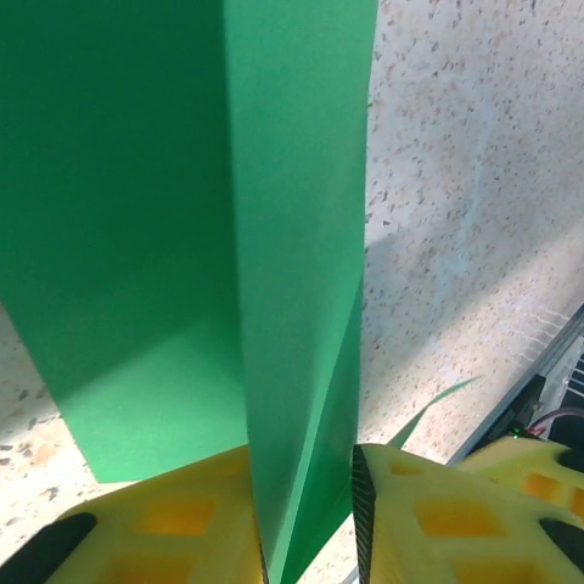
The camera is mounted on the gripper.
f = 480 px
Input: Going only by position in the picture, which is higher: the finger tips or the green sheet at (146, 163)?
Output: The green sheet at (146, 163).
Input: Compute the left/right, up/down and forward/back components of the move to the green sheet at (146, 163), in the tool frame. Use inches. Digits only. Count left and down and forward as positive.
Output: [1.2, -2.2, 0.6]
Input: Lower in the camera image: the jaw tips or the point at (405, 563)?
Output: The point at (405, 563).
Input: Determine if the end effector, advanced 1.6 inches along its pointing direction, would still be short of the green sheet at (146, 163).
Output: No.
